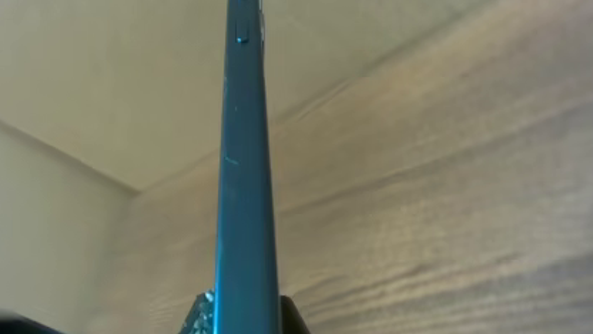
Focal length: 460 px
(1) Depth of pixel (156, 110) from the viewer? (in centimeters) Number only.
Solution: 74.2
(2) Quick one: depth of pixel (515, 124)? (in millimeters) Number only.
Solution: 369
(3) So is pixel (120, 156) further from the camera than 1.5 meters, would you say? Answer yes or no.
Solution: no
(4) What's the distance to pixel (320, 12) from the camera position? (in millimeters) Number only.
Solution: 507
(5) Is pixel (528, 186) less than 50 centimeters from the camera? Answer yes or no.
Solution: yes
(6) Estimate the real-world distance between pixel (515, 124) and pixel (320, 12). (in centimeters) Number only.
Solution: 24.2
